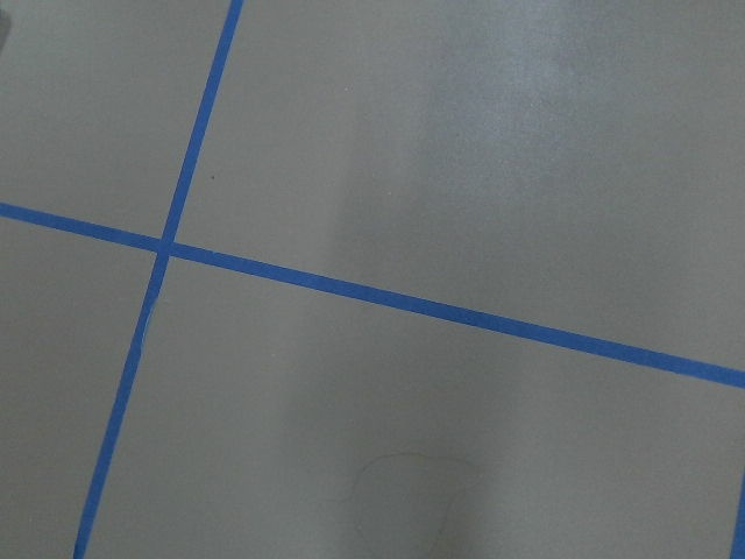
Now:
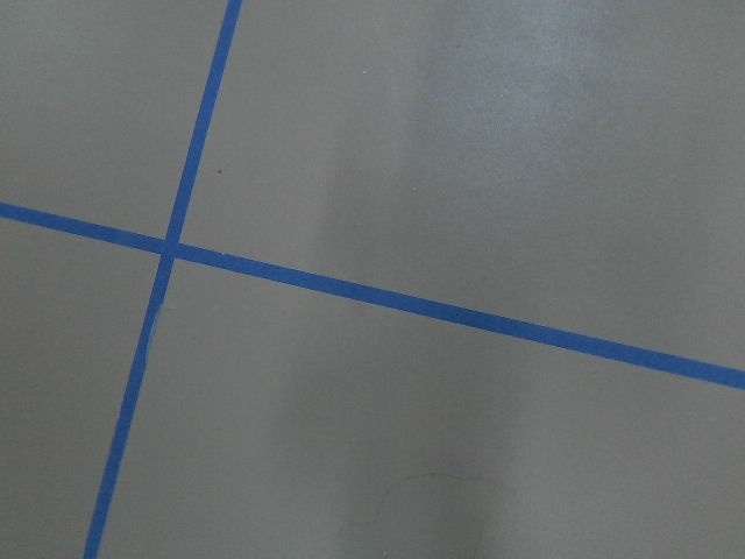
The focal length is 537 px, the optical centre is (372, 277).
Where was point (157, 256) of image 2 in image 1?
[153, 254]
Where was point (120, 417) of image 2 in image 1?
[115, 403]
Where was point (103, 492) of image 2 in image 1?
[97, 473]
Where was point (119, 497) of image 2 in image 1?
[112, 478]
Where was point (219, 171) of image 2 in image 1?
[212, 177]
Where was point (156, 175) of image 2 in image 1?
[154, 180]
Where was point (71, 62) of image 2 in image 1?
[79, 78]
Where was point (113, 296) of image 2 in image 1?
[112, 291]
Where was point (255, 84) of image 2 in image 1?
[246, 98]
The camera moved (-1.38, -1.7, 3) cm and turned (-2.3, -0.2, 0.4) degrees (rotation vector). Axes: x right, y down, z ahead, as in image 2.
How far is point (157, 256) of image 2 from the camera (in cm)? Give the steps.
In image 1: (153, 254)
Lens distortion: small
With the camera's turn undone = (153, 254) rotated by (2.3, 0.2, -0.4) degrees = (154, 234)
Parallax in y = 234 - 256 = -22 px
Pixels from centre = 234 - 277 = -43 px
Depth = (focal length * move down - pixels from centre * move ahead) / parallax = (537 * (-1.7) - (-43) * 3) / (-22) = (-912.9 - (-129)) / (-22) = -783.9 / (-22) = 35.6 cm
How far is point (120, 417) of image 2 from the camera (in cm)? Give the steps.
In image 1: (115, 403)
Lens distortion: small
With the camera's turn undone = (115, 403) rotated by (2.3, 0.2, -0.4) degrees = (120, 382)
Parallax in y = 382 - 417 = -35 px
Pixels from centre = 382 - 277 = 105 px
Depth = (focal length * move down - pixels from centre * move ahead) / parallax = (537 * (-1.7) - 105 * 3) / (-35) = (-912.9 - 315) / (-35) = -1227.9 / (-35) = 35.1 cm
